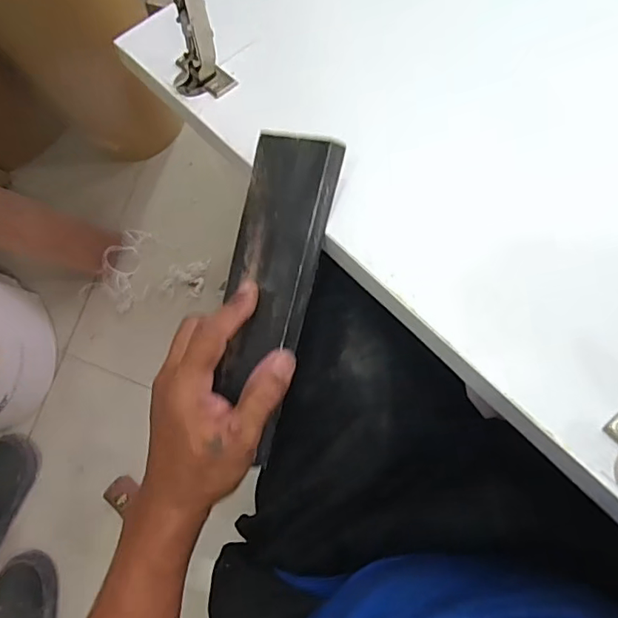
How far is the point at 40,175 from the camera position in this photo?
0.890 m

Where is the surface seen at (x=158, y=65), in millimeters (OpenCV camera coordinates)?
(-137, -220, 481)

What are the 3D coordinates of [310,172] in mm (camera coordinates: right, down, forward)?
(0, -86, 334)

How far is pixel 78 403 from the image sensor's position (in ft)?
2.681

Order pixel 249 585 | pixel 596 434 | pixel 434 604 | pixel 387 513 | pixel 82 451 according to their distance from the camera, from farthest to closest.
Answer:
pixel 82 451
pixel 249 585
pixel 387 513
pixel 434 604
pixel 596 434

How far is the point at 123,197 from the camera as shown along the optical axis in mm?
896

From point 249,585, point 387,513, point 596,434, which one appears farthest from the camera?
point 249,585

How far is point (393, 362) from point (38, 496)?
27.57 inches

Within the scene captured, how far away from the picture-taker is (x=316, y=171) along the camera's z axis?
0.333 metres

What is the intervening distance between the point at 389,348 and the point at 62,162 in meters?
0.768

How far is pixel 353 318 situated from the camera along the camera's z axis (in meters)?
0.378

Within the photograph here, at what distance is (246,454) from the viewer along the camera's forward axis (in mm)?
326

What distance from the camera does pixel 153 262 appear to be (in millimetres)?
859

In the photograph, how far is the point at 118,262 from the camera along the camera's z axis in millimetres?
840

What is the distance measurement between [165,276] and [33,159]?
1.005 feet

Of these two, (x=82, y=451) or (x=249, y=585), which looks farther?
(x=82, y=451)

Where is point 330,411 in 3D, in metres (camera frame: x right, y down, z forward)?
(0.015, 0.075, 0.378)

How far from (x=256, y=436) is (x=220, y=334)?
0.227ft

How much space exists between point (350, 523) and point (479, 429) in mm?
112

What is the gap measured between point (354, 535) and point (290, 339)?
0.484 ft

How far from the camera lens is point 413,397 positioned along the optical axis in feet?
1.175

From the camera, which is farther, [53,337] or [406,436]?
[53,337]

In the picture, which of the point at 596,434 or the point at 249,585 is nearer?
the point at 596,434
